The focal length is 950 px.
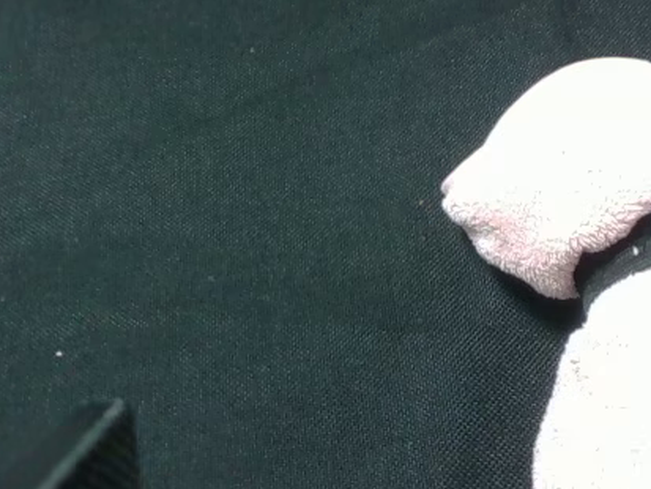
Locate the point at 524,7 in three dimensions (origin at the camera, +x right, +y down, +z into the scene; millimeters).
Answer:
(97, -116, 464)

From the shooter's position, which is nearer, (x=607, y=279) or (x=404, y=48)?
(x=607, y=279)

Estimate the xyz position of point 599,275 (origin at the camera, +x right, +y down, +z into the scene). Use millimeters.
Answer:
(95, 11, 327)

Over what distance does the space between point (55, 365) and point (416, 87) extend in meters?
0.202

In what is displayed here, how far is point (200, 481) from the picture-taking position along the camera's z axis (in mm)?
369

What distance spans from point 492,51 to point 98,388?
9.26 inches

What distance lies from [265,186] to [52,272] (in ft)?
0.326

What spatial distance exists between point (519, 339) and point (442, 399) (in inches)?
1.55

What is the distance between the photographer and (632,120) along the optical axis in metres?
0.327

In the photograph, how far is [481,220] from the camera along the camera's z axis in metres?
0.355

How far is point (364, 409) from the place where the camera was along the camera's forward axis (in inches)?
14.64

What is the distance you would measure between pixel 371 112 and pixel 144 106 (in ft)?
0.365

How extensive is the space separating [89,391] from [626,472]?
0.217 metres

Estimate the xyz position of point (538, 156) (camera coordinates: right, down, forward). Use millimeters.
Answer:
(76, -31, 339)

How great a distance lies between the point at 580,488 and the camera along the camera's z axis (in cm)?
30.5

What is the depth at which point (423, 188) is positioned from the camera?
42.0cm

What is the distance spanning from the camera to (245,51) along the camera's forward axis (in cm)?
47.8

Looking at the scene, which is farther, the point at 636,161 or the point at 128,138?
the point at 128,138

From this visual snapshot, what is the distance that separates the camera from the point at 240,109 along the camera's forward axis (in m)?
0.460

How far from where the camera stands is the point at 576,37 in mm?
448
